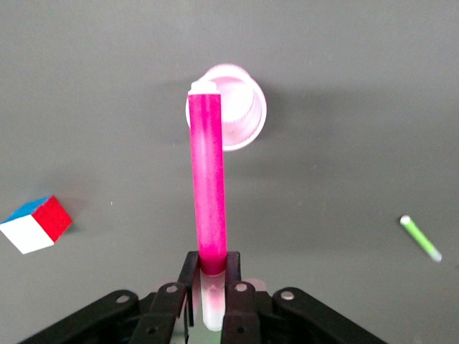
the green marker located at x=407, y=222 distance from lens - 49.0 centimeters
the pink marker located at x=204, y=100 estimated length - 9.9 centimeters
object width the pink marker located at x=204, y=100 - 1.5 centimeters
